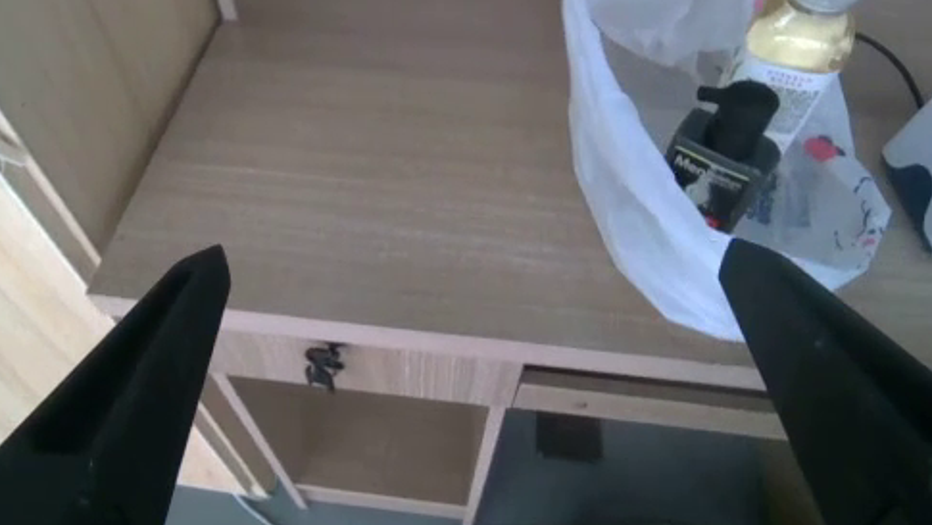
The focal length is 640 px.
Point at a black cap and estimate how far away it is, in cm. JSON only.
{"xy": [748, 104], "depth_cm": 37.2}
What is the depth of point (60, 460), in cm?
8.0
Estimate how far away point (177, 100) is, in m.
0.577
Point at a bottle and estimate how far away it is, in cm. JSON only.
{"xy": [794, 50], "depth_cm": 39.4}
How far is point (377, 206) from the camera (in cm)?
49.5
